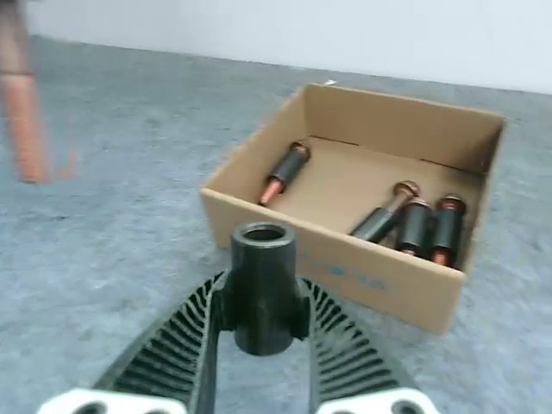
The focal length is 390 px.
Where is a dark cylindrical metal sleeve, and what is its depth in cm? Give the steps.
Pixel: (261, 278)
Opposite edges: (258, 222), (269, 354)
Apparent span = √((269 − 258)² + (354 − 222)²) = 132 px
True span ≈ 3.8 cm
Distance = focal length × true span ÷ apparent span = 390 × 3.8 ÷ 132 = 11.2 cm
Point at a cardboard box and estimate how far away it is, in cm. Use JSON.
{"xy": [374, 141], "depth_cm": 32.7}
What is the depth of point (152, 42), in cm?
54.5
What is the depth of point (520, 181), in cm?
29.3
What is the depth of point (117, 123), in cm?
40.2
